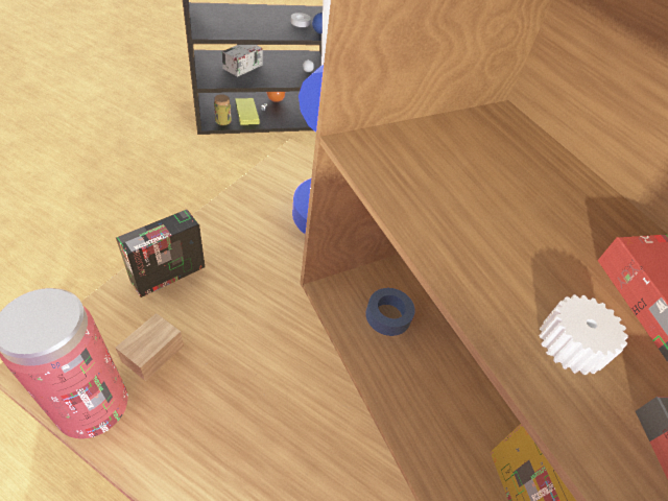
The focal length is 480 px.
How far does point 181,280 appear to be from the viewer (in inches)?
22.02

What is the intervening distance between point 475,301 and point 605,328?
75 mm

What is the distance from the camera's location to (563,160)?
0.429 meters

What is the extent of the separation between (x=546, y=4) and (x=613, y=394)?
32.9cm

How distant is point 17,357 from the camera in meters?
0.321

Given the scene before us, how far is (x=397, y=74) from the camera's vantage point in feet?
1.305

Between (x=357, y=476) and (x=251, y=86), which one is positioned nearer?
(x=357, y=476)

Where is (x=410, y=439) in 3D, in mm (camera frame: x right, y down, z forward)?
(74, 183, 461)

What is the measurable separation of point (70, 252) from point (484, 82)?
4.306 feet

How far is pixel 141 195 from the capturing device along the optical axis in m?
1.569

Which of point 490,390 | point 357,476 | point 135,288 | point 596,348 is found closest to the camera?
point 596,348

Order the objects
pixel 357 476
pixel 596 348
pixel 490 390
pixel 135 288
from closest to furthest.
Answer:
1. pixel 596 348
2. pixel 357 476
3. pixel 490 390
4. pixel 135 288

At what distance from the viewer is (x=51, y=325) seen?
0.337m

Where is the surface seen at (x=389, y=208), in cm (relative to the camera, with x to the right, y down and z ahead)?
(4.2, -3.2, 36.0)

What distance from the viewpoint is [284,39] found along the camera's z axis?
63.65 inches

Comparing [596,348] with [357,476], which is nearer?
[596,348]

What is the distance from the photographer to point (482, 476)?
0.446m

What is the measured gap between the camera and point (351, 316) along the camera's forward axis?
545mm

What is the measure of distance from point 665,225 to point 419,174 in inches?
7.81

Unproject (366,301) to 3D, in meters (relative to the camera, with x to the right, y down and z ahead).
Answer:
(0.039, 0.060, 0.562)

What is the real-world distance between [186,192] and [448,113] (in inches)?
51.04

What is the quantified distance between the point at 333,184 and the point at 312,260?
11.1 centimetres

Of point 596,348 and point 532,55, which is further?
point 532,55
